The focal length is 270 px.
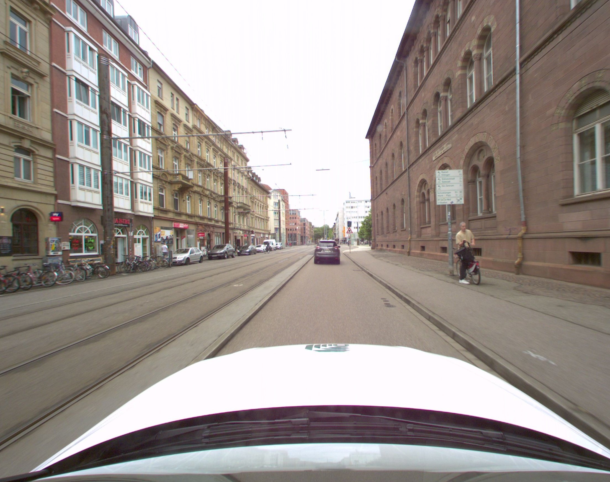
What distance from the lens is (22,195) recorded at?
1568 cm

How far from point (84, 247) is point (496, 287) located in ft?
77.2

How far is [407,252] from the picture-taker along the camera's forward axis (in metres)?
22.3

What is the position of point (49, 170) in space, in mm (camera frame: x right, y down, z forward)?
(-15103, -4145, 17135)

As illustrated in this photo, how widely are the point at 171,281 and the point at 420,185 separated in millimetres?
17284

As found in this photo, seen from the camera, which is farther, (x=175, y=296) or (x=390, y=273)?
(x=390, y=273)

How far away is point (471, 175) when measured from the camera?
12.8m

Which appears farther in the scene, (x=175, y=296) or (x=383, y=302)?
(x=175, y=296)

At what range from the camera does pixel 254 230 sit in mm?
56776

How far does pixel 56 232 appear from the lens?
684 inches

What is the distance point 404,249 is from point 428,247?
17.8ft

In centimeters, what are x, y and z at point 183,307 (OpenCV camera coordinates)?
(-258, 142, 596)

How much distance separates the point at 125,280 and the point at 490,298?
1297 centimetres

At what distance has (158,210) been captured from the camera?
2719 centimetres

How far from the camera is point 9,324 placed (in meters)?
5.27

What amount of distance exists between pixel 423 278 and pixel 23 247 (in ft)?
68.2

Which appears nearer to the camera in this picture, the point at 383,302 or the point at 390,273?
the point at 383,302

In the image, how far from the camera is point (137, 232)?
24445 mm

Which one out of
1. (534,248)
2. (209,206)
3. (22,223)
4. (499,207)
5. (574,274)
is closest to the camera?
(574,274)

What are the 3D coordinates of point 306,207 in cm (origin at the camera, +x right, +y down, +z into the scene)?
(28, -416, 3421)

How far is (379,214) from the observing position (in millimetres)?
35124

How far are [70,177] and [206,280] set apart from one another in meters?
14.9

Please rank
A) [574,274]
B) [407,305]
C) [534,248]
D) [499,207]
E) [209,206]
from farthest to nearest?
[209,206], [499,207], [534,248], [574,274], [407,305]
